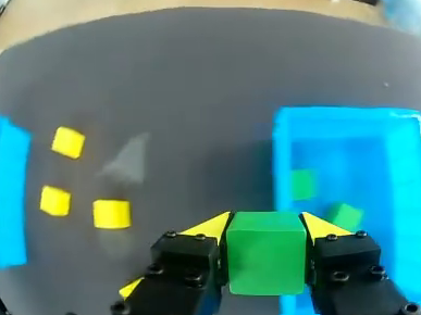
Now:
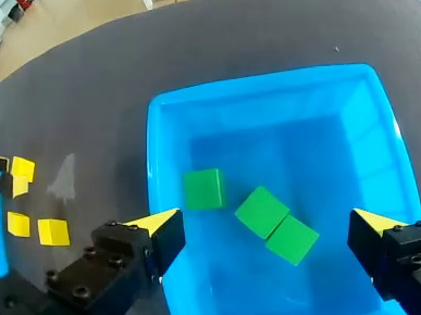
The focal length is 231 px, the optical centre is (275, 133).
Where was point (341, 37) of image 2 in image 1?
[390, 75]
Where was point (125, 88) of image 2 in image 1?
[207, 81]
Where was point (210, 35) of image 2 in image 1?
[290, 50]
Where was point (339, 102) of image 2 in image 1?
[392, 131]
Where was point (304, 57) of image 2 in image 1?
[364, 87]
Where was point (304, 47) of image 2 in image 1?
[364, 79]
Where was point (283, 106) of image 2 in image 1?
[360, 129]
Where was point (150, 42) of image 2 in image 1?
[232, 42]
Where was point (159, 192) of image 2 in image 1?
[284, 184]
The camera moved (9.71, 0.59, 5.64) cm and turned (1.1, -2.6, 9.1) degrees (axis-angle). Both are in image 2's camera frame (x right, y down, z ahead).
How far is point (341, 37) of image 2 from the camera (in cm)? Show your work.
Same point in image 1: (390, 75)
Lens distortion: too large to triangulate
Estimated depth ≈ 25.9 cm
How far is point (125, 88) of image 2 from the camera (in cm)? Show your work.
Same point in image 1: (207, 81)
Lens distortion: too large to triangulate
Estimated depth ≈ 23.1 cm
